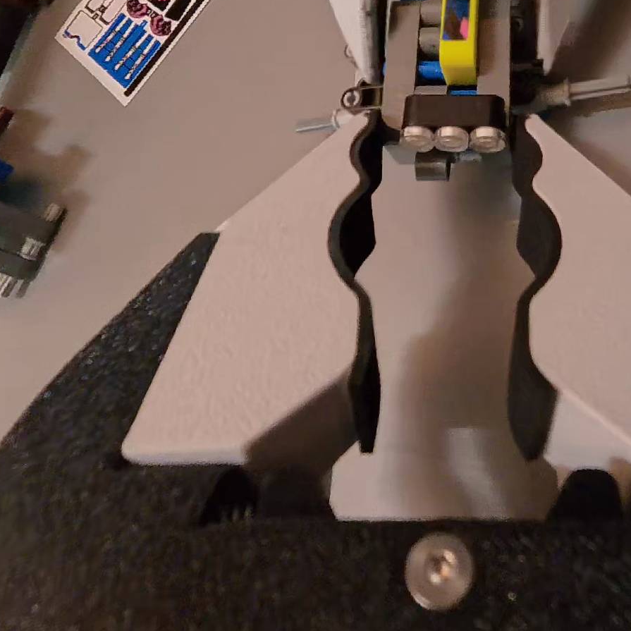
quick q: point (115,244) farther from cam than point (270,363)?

Yes

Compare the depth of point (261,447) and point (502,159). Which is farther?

Point (502,159)

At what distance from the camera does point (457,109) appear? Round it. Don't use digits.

Twelve centimetres

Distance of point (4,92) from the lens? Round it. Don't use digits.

Thirty centimetres

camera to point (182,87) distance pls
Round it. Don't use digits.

Twenty-three centimetres

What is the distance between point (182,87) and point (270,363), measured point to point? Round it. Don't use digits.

Nineteen centimetres

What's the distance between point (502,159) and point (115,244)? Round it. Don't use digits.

Fifteen centimetres

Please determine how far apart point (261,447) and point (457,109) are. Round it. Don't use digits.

Eight centimetres

